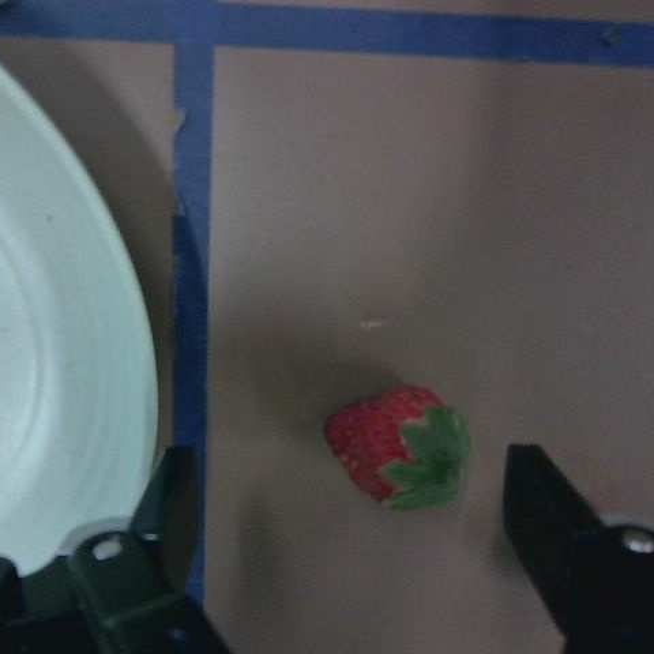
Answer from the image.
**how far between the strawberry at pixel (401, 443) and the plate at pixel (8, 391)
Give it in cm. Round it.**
Approximately 11 centimetres.

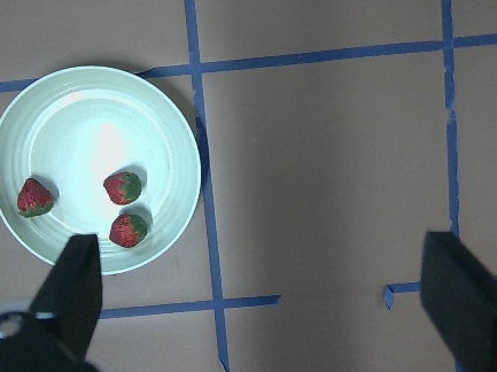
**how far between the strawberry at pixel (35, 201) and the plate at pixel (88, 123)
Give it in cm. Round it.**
Approximately 9 centimetres.

